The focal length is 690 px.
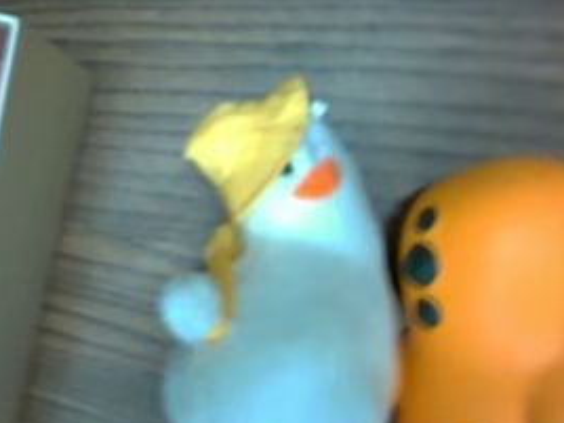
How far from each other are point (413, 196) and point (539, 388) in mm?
86

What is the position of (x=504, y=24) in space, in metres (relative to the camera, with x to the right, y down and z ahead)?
(0.078, -0.068, 0.274)

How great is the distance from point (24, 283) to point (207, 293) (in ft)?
0.24

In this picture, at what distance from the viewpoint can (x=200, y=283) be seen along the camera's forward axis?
20.4cm

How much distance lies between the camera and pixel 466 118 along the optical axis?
27.4cm

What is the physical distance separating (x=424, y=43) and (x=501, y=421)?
13.7cm

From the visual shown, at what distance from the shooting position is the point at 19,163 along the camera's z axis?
0.20 meters

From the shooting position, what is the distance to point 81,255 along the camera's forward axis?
10.55 inches

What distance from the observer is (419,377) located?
9.22 inches

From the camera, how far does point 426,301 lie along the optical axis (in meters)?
0.23

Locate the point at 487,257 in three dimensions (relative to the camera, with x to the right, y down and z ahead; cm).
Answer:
(5.7, 1.4, 21.4)

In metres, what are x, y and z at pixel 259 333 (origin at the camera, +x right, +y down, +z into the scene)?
(-0.007, 0.036, 0.207)

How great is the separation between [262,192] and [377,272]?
0.05 metres

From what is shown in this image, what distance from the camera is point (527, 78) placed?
10.80 inches

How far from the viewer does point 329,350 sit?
0.691 feet

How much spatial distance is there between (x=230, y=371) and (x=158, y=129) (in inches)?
4.29

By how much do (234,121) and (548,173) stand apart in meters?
0.09

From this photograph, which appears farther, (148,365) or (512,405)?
(148,365)

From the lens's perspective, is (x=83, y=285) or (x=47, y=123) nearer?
(x=47, y=123)

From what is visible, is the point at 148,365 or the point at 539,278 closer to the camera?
the point at 539,278

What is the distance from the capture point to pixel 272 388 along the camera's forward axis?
20.3 centimetres
